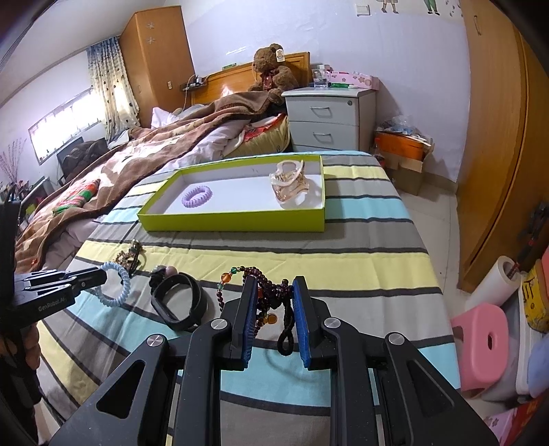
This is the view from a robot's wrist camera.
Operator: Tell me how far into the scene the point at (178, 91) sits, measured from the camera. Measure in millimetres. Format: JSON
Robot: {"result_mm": 1743}
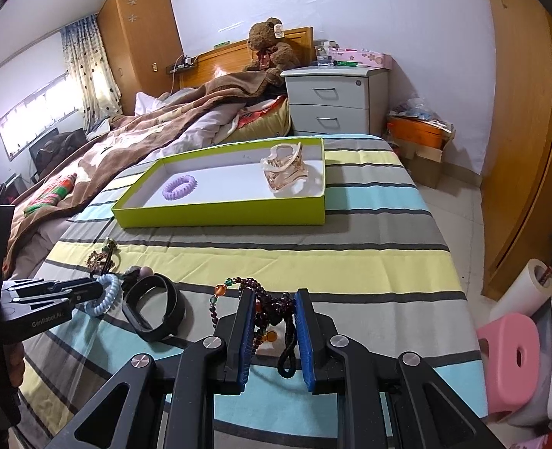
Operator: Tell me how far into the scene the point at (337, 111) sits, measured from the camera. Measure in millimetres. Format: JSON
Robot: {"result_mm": 913}
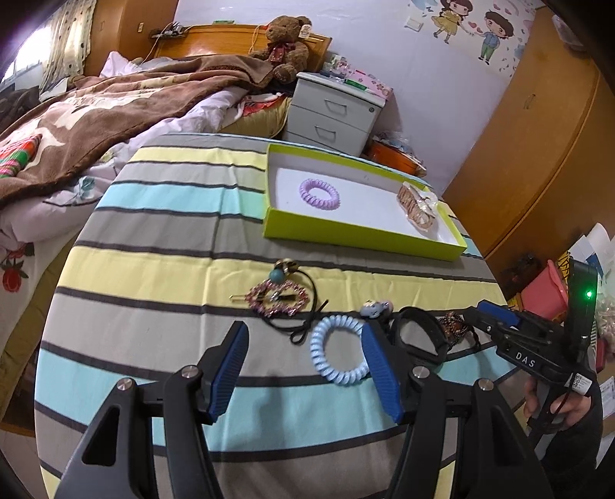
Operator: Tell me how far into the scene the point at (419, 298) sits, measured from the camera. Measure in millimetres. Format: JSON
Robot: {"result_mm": 231}
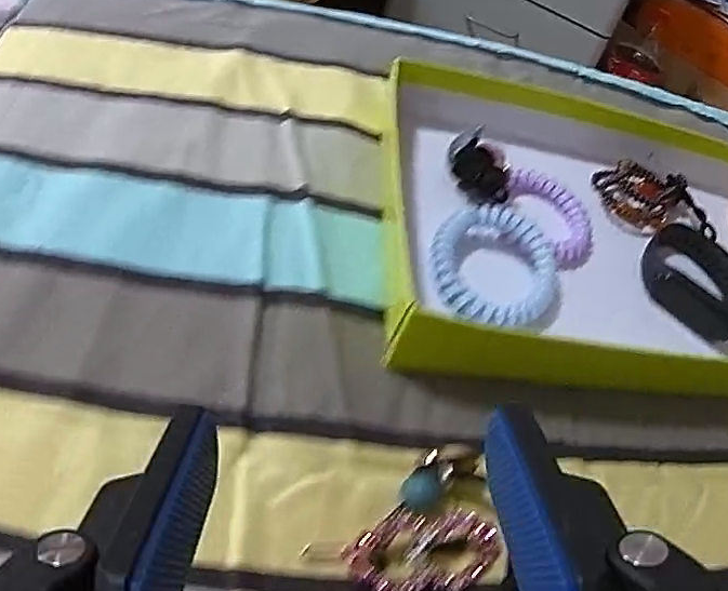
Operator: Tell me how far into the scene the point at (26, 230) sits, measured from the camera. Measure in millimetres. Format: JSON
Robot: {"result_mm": 227}
